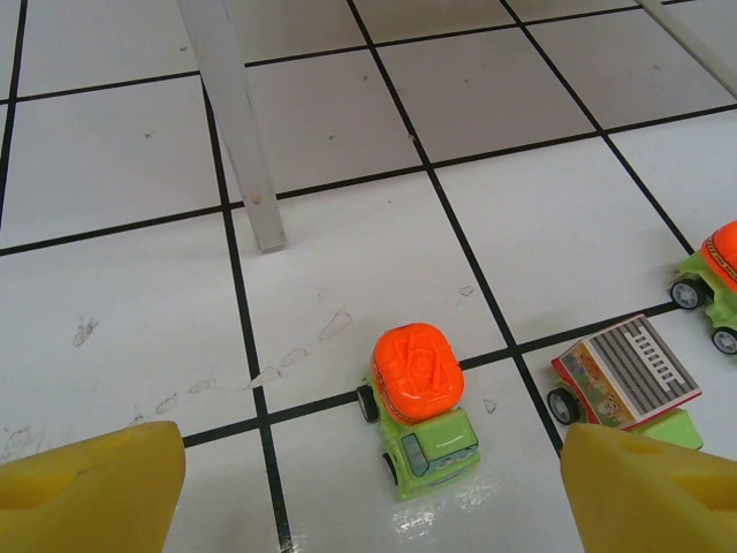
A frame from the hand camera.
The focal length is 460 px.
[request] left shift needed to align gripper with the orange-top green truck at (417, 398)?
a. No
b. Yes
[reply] a. No
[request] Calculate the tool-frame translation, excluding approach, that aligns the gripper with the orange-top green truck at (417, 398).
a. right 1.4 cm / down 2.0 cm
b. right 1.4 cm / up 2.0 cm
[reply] a. right 1.4 cm / down 2.0 cm
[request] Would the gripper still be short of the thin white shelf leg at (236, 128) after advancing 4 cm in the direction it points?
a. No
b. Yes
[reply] b. Yes
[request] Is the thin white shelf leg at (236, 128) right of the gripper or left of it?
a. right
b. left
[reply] b. left
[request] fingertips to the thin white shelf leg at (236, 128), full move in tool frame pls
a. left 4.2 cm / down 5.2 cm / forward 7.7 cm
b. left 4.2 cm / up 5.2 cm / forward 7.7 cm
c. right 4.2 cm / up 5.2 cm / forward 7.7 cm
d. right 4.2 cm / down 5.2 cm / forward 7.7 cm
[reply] b. left 4.2 cm / up 5.2 cm / forward 7.7 cm
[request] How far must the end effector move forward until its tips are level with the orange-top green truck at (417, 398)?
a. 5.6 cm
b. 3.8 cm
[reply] b. 3.8 cm
